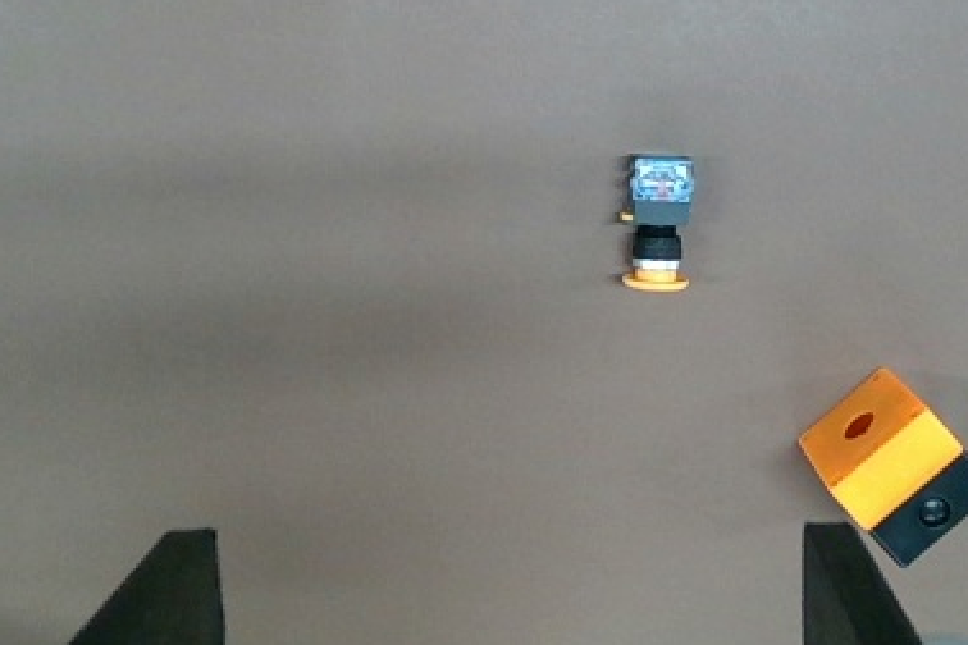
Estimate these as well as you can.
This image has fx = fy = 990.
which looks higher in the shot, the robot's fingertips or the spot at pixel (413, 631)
the robot's fingertips
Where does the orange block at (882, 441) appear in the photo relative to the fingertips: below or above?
above
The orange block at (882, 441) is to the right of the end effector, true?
yes
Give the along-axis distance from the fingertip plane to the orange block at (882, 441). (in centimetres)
37.0 cm
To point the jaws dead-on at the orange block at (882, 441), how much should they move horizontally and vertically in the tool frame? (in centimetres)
right 18.3 cm, down 12.7 cm
